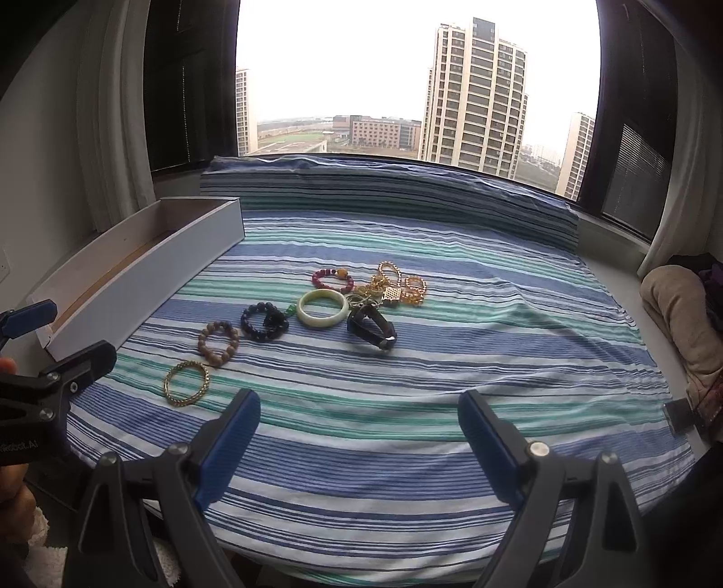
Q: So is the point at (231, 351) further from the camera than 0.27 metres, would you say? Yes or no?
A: Yes.
